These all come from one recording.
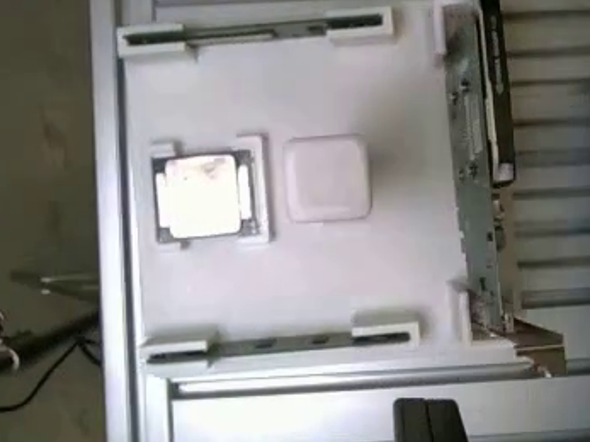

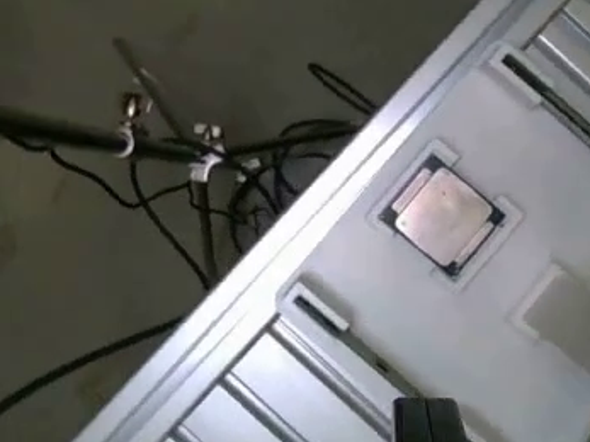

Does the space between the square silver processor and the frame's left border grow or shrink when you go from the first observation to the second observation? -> grow
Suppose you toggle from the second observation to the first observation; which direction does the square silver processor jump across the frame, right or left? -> left
